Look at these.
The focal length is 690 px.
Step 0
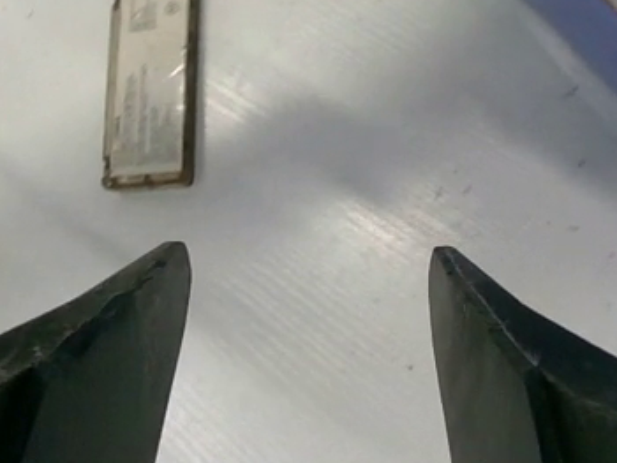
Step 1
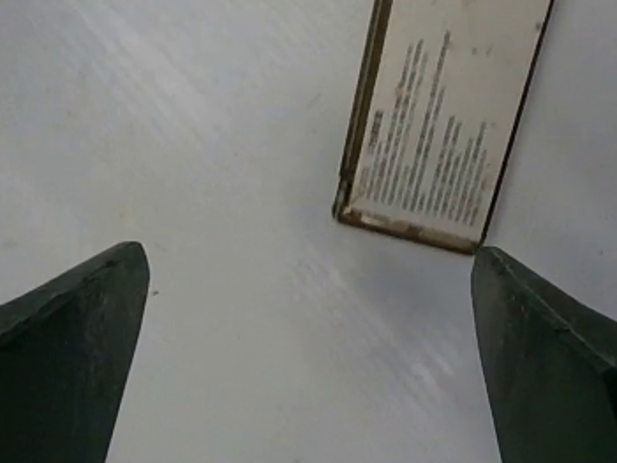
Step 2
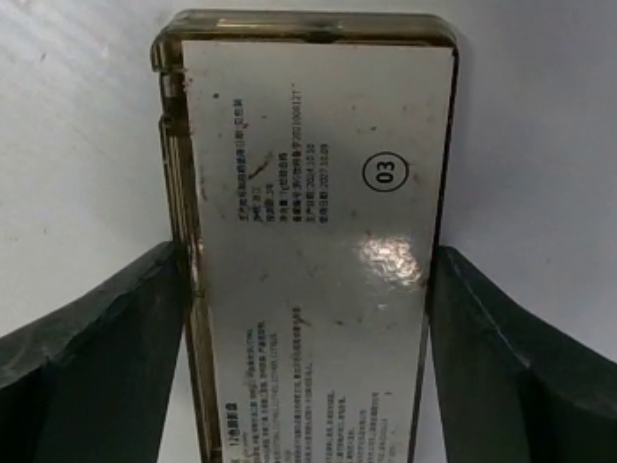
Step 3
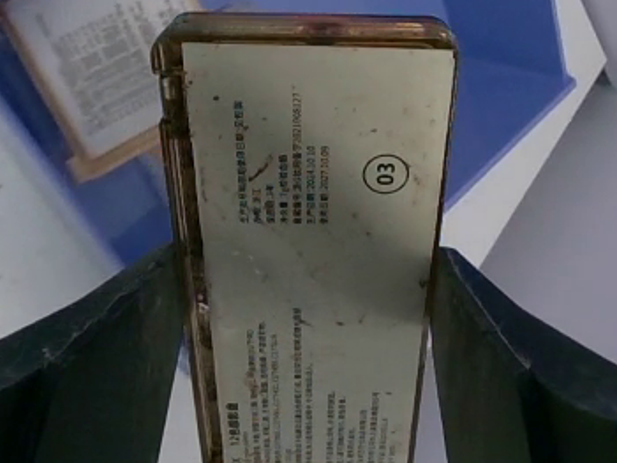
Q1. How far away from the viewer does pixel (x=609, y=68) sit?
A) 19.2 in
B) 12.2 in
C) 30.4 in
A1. A)

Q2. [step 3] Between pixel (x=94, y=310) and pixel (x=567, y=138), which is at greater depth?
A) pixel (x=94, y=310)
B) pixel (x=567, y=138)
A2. B)

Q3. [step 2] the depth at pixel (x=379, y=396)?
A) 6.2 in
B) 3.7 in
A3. A)

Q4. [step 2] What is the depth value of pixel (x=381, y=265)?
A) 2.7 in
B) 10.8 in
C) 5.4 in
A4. C)

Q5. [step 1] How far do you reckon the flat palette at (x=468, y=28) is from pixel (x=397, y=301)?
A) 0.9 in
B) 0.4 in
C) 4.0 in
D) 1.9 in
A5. C)

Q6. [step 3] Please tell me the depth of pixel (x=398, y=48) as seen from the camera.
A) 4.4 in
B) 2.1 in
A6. A)

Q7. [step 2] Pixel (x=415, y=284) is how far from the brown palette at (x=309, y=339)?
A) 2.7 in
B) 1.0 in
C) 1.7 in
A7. B)

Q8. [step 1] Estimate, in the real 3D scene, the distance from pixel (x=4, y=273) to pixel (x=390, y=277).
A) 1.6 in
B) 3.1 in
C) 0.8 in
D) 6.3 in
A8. D)

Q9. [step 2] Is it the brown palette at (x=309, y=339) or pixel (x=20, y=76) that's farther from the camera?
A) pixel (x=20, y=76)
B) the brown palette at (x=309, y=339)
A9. B)

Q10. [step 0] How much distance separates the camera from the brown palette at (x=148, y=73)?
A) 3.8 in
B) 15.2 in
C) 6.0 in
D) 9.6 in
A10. B)

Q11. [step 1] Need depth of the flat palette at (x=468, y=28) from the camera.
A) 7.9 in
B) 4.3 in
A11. A)

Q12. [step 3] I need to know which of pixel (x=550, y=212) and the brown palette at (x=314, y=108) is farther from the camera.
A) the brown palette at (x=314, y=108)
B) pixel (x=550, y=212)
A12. B)

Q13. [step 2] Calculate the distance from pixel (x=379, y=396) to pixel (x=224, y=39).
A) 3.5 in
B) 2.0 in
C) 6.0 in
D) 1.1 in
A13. A)

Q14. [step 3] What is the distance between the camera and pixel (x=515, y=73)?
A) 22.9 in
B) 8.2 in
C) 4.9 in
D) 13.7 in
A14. D)

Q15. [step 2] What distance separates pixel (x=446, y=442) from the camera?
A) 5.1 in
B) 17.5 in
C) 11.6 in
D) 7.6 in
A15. A)

